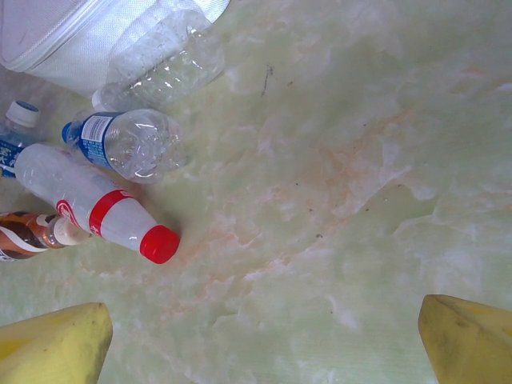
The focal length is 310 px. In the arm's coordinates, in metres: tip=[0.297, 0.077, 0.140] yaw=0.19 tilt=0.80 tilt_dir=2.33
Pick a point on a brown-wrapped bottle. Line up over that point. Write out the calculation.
Brown-wrapped bottle: pixel (27, 234)
Going straight down, the gripper lands at: (360, 283)
Error right in the picture ≈ -0.328 m
Error up in the picture ≈ 0.048 m
Picture right, in the arm's axes = (cos(yaw), sin(yaw)) = (cos(0.19), sin(0.19)) = (0.982, 0.189)
Picture up, in the arm's axes = (-sin(yaw), cos(yaw)) = (-0.189, 0.982)
Move = error right * picture right + error up * picture up = -0.328 * (0.982, 0.189) + 0.048 * (-0.189, 0.982) = (-0.331, -0.015) m
Goal = tip + move = (0.297, 0.077) + (-0.331, -0.015) = (-0.034, 0.062) m
Length of the move = sqrt((-0.331)^2 + (-0.015)^2) = 0.331 m
Already lined up (within 0.02 m)? 0.331 >= 0.02, so no
